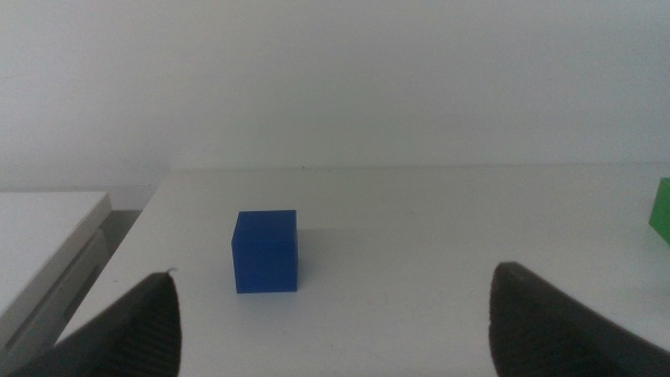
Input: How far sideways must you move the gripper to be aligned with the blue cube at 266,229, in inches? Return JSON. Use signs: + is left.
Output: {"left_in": 1.8}
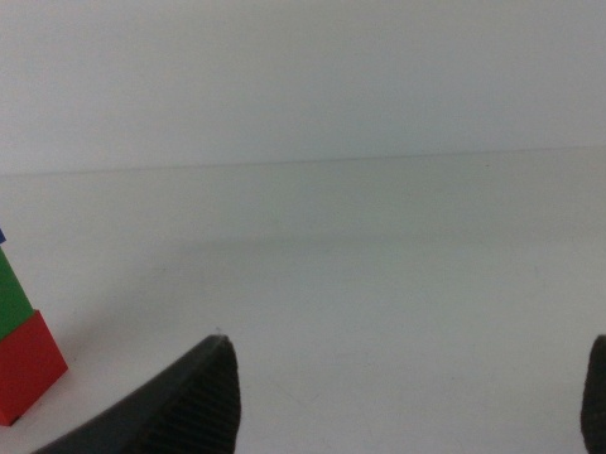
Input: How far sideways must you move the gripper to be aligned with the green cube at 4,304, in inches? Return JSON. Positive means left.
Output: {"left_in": 9.2}
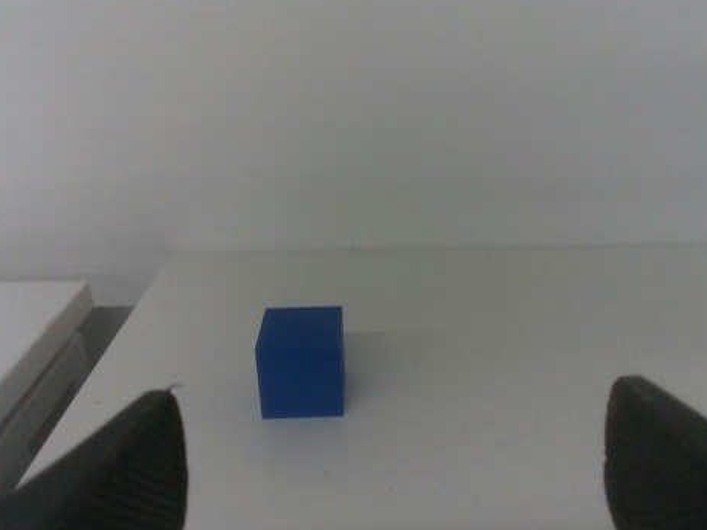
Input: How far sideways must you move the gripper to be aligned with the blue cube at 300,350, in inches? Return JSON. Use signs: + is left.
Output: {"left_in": 1.8}
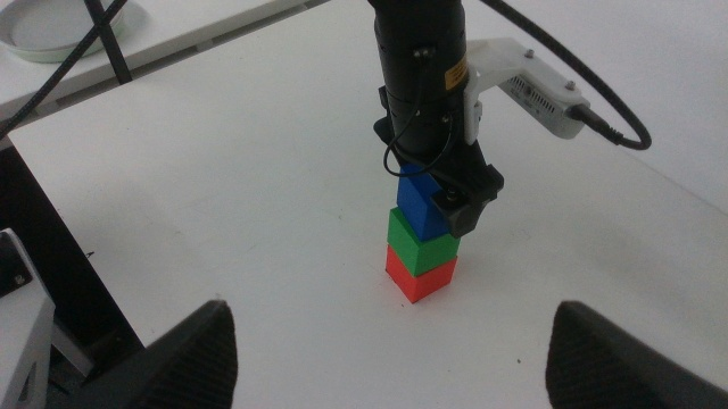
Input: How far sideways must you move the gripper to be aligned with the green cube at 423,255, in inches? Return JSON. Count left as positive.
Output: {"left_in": -1.8}
